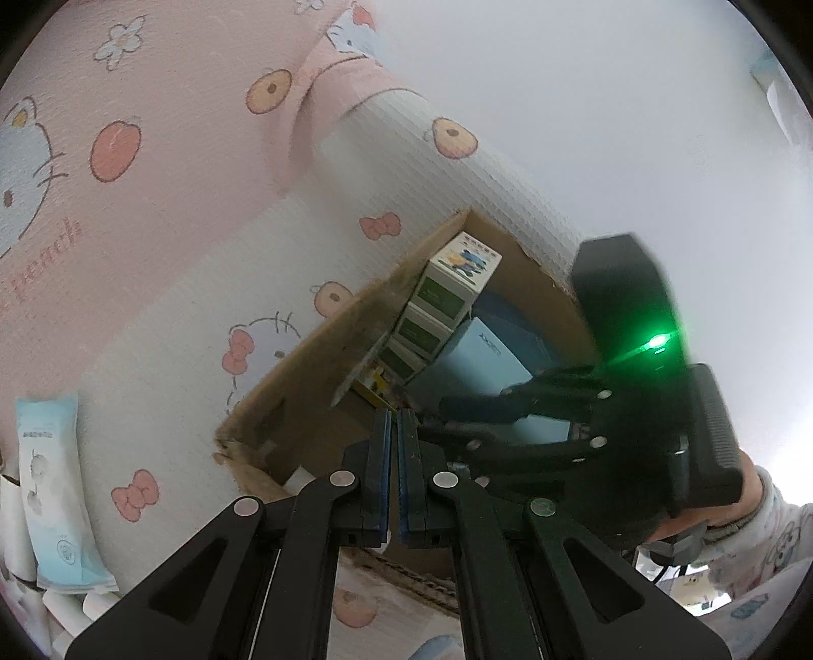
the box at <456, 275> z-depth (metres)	0.26
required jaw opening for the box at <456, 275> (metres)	0.05
